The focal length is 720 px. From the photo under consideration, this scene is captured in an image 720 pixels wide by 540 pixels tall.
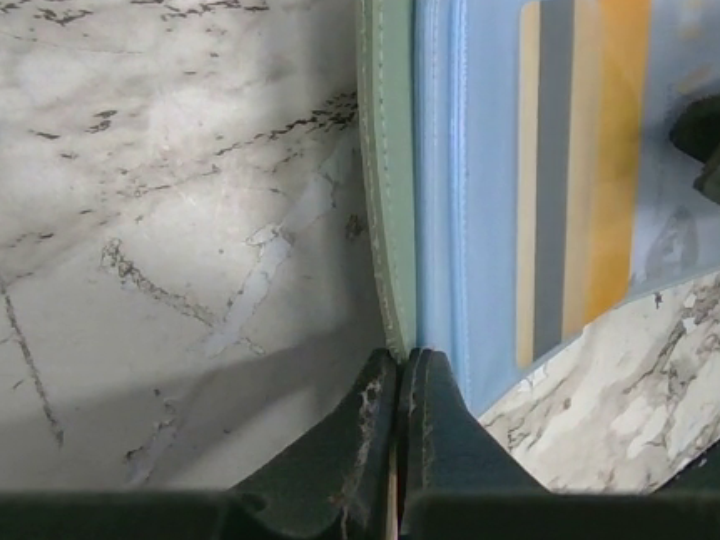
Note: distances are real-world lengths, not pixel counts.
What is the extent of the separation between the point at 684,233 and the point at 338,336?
0.116 meters

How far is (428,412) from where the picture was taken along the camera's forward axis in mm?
105

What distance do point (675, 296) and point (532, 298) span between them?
11.1cm

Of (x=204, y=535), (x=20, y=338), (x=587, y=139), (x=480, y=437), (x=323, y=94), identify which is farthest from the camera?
(x=587, y=139)

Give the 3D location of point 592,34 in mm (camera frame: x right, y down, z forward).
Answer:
(51, -52, 155)

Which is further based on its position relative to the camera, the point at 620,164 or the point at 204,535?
the point at 620,164

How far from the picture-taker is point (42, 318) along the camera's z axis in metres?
0.119

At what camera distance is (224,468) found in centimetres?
14.9

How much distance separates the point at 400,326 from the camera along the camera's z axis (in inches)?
5.43

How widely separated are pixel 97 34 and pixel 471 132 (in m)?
0.066

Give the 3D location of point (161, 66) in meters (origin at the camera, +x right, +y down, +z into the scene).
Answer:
(-0.031, -0.032, 0.119)

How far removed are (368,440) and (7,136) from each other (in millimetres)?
67

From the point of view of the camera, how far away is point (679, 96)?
185mm

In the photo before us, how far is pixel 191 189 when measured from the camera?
0.128 metres

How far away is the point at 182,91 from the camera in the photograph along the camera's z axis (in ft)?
0.401

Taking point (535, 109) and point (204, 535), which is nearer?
point (204, 535)

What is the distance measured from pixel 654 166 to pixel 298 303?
0.345ft

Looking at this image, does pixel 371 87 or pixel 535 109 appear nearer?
pixel 371 87

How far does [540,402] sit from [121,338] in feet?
0.428

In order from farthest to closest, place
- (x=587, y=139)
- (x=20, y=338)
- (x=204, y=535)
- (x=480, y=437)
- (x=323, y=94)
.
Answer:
(x=587, y=139)
(x=323, y=94)
(x=20, y=338)
(x=480, y=437)
(x=204, y=535)

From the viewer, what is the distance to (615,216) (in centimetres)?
18.2

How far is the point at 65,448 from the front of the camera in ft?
0.418

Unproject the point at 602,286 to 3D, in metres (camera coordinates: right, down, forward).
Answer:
(0.065, 0.005, 0.188)
